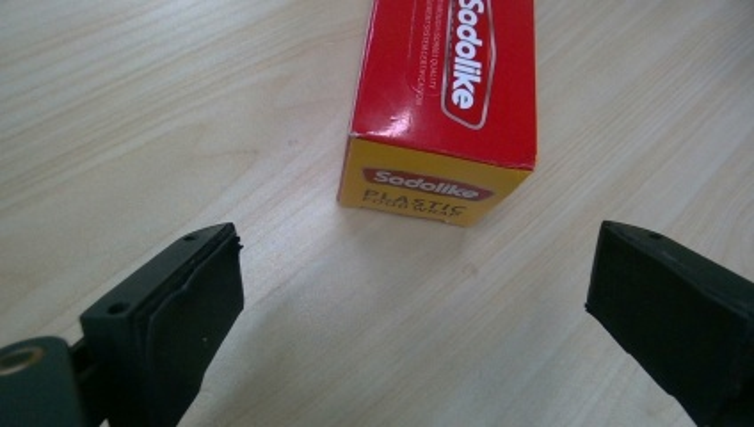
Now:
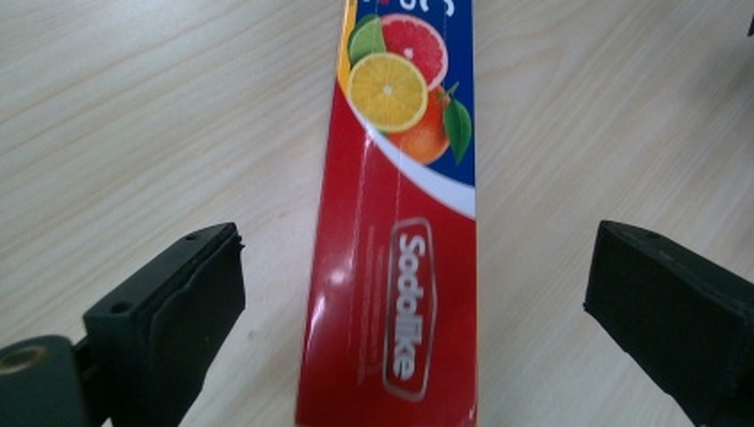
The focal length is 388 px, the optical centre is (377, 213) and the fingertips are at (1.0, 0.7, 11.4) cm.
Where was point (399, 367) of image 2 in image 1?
[457, 98]
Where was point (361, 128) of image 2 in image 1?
out of view
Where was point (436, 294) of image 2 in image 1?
[495, 48]
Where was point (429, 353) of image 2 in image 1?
[488, 93]
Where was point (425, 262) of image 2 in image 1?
[484, 19]
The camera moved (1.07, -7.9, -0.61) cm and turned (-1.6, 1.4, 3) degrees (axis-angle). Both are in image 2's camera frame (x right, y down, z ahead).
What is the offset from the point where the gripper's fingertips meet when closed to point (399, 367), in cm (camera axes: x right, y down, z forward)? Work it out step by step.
Same point in image 1: (457, 98)
Lens distortion: small
Without the rotation = (457, 98) rotated by (1.6, -1.4, -3) degrees = (441, 83)
Disparity in y = 83 - 367 = -284 px
Pixels from centre = 83 - 213 = -130 px
Depth = (focal length × move down - pixels from centre × move ahead) / disparity = (388 × (-7.9) - (-130) × (-0.61)) / (-284) = (-3065.2 - 79.3) / (-284) = -3144.5 / (-284) = 11.1 cm
Right of the camera = (x - centre x) × depth / focal length = (399 - 377) × 11.1 / 388 = 0.6 cm
Down from the camera = (y - centre y) × depth / focal length = (367 - 213) × 11.1 / 388 = 4.4 cm
From the fingertips = (right, down, depth) - fingertips = (0.6, 4.4, 11.1) - (1.0, 0.7, 11.4) = (-0.4, 3.7, -0.3) cm
Between the fingers? no
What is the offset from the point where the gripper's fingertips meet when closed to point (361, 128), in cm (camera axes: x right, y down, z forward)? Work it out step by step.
Same point in image 1: out of view, so can't triangulate
Estimated depth ≈ 13.2 cm
Right of the camera = (x - centre x) × depth / focal length = (361 - 377) × 13.2 / 388 = -0.5 cm
Down from the camera = (y - centre y) × depth / focal length = (128 - 213) × 13.2 / 388 = -2.9 cm
From the fingertips = (right, down, depth) - fingertips = (-0.5, -2.9, 13.2) - (1.0, 0.7, 11.4) = (-1.5, -3.6, 1.8) cm
Between the fingers? no
